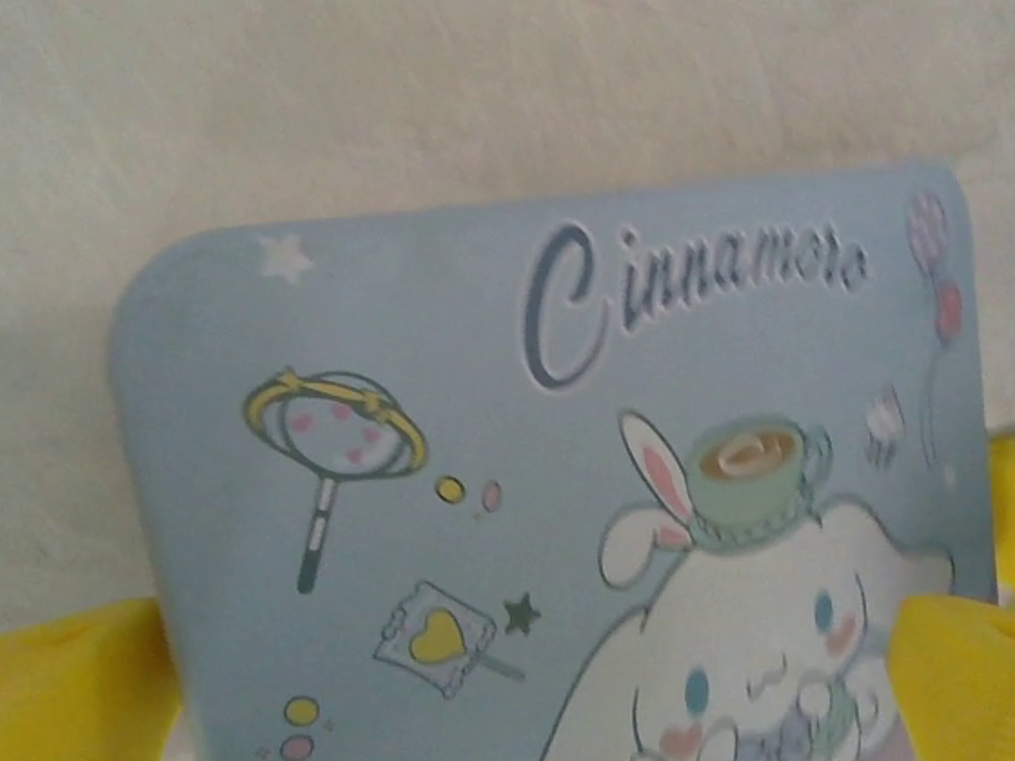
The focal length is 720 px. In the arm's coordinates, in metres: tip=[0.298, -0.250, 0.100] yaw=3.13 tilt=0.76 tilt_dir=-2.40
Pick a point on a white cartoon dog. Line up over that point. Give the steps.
White cartoon dog: pixel (741, 689)
Going straight down, the gripper lands at: (520, 627)
Offset right in the image ~ 0.045 m
Offset up in the image ~ -0.019 m
Image right, in the arm's axes = (cos(yaw), sin(yaw)) = (cos(3.13), sin(3.13)) = (-1.000, 0.012)
Image up, in the arm's axes = (-sin(yaw), cos(yaw)) = (-0.012, -1.000)
Move = offset right * image right + offset up * image up = 0.045 * (-1.000, 0.012) + (-0.019) * (-0.012, -1.000) = (-0.045, 0.020) m
New position = tip + move = (0.298, -0.250) + (-0.045, 0.020) = (0.253, -0.230) m
Length of the move = sqrt((-0.045)**2 + 0.020**2) = 0.049 m
Lined up already (within 0.02 m)? 0.049 >= 0.02, so no
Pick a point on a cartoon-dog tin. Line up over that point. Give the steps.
Cartoon-dog tin: pixel (554, 498)
Going straight down, the gripper lands at: (520, 627)
Offset right in the image ~ 0.006 m
Offset up in the image ~ 0.017 m
Image right, in the arm's axes = (cos(yaw), sin(yaw)) = (cos(3.13), sin(3.13)) = (-1.000, 0.012)
Image up, in the arm's axes = (-sin(yaw), cos(yaw)) = (-0.012, -1.000)
Move = offset right * image right + offset up * image up = 0.006 * (-1.000, 0.012) + 0.017 * (-0.012, -1.000) = (-0.006, -0.017) m
New position = tip + move = (0.298, -0.250) + (-0.006, -0.017) = (0.292, -0.267) m
Length of the move = sqrt((-0.006)**2 + (-0.017)**2) = 0.018 m
Lined up already (within 0.02 m)? 0.018 < 0.02, so yes
